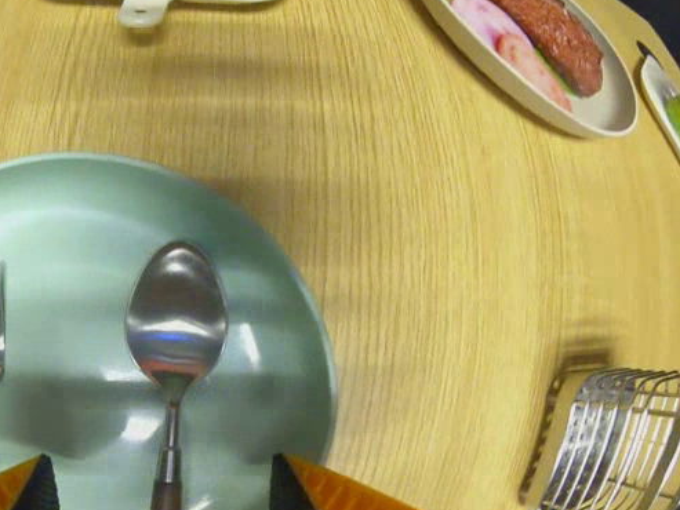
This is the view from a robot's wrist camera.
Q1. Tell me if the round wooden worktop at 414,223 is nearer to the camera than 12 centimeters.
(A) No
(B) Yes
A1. A

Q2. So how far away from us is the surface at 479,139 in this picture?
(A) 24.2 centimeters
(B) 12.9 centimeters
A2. A

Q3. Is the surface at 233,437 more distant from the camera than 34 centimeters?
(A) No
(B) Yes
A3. A

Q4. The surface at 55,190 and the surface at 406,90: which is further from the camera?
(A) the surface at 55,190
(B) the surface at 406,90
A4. B

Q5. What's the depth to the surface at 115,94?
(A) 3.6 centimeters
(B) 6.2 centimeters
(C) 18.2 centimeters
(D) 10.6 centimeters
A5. C

